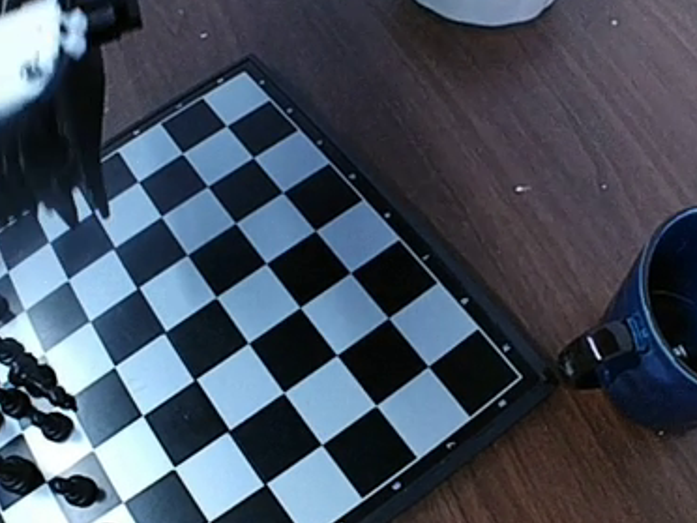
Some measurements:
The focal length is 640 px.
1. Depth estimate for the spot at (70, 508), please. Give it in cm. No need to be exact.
approx. 28 centimetres
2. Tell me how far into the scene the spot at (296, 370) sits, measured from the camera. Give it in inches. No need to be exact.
approx. 12 inches
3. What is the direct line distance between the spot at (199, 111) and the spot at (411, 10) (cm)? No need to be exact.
approx. 17 centimetres
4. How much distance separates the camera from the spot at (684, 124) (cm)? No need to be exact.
approx. 38 centimetres
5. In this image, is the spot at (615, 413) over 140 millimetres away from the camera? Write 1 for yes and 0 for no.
1
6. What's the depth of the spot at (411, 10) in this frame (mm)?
approx. 439 millimetres
